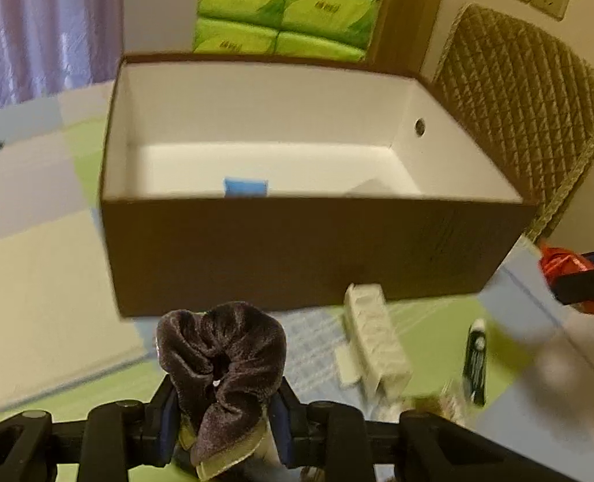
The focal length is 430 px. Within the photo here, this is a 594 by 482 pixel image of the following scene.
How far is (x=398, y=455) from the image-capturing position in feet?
0.29

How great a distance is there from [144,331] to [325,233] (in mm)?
149

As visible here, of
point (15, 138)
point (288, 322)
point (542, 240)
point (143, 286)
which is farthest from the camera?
point (542, 240)

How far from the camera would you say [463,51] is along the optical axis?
0.86 m

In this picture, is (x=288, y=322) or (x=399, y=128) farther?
(x=399, y=128)

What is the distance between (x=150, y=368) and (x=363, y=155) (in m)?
0.36

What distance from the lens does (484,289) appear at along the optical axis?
405 mm

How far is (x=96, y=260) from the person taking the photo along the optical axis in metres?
0.33

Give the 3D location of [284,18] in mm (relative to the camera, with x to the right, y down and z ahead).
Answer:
(-8, -323, 564)

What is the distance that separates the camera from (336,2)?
540 mm

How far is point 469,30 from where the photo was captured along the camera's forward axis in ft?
2.71

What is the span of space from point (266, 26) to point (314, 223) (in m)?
0.43

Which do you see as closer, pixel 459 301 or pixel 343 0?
pixel 459 301

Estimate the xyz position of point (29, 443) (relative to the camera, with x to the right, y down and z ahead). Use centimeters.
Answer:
(-5.3, 4.0, 6.7)

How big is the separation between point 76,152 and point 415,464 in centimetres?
47.0

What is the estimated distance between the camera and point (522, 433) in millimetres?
291

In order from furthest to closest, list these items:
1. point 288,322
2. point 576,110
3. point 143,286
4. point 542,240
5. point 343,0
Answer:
point 542,240 > point 576,110 > point 343,0 > point 288,322 > point 143,286

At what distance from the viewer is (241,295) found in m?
0.31

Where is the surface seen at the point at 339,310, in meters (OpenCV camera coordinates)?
(0.036, 0.056, 0.349)

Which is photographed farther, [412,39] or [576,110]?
[412,39]

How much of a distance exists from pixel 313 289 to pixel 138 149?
267mm

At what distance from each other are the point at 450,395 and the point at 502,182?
0.648 ft

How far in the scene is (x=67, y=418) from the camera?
23.4cm
